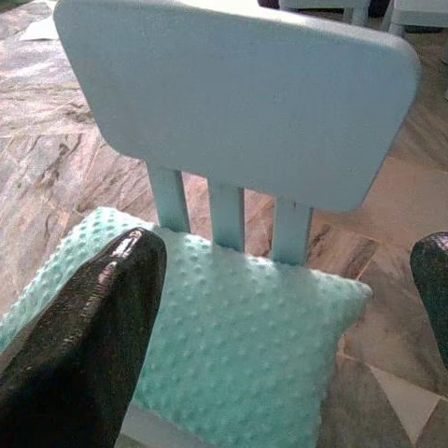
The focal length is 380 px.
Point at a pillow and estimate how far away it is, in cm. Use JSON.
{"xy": [241, 359], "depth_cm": 39.9}
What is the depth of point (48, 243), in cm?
97.6
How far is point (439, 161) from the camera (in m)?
1.086
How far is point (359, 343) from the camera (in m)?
0.796
